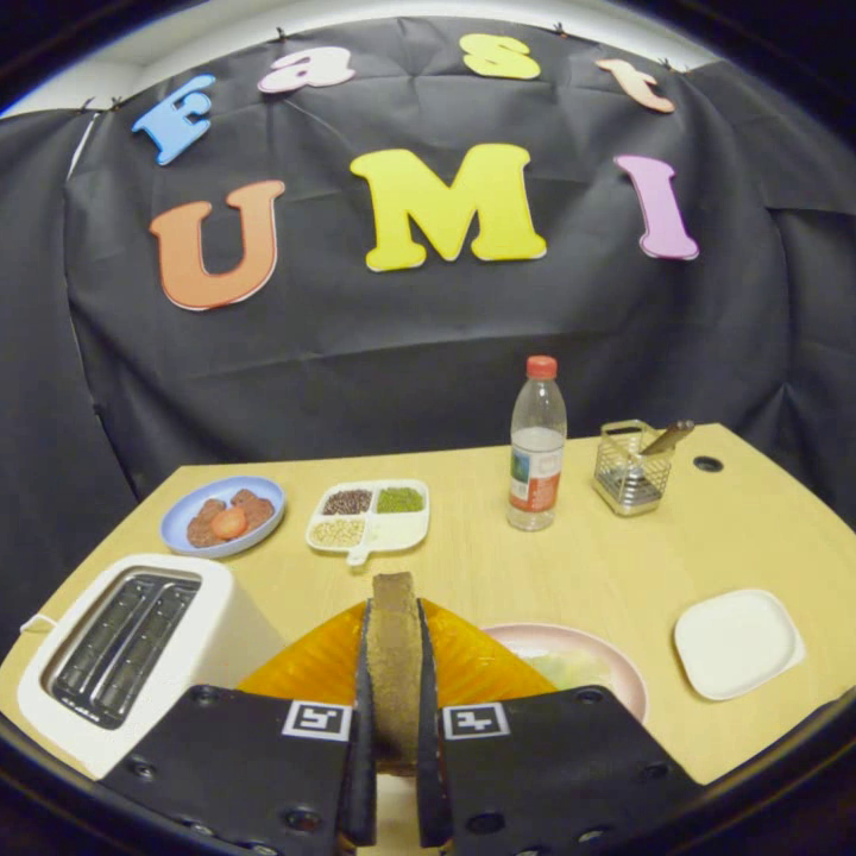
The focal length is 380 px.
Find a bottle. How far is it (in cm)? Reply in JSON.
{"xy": [539, 420], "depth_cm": 40.0}
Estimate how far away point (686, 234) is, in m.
0.56
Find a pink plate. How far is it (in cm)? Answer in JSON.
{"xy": [534, 640], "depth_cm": 27.9}
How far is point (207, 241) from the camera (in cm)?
62.9
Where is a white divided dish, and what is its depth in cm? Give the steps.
Position in the image: (391, 530)
Opposite edges: (307, 528), (428, 518)
Size in pixels = sqrt((428 - 307)^2 + (528 - 518)^2) = 121 px
Physical size ≈ 16.3 cm
Distance = focal length * physical size / size in pixels = 380 * 16.3 / 121 = 51.2 cm
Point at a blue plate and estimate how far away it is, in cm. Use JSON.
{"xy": [222, 489], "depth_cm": 58.8}
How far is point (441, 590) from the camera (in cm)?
38.3
